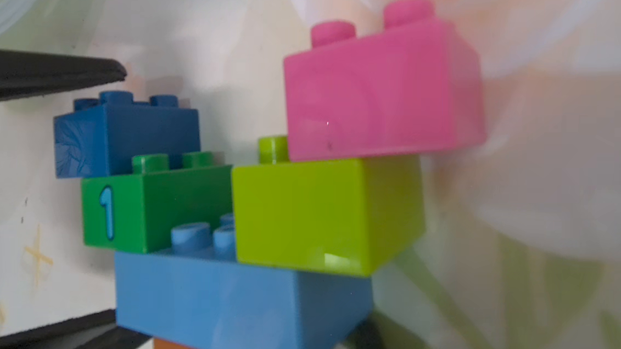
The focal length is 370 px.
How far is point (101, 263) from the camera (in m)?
0.17
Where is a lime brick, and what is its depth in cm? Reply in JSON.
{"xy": [330, 217], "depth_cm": 6.9}
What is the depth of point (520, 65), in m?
0.08
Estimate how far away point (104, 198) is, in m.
0.11
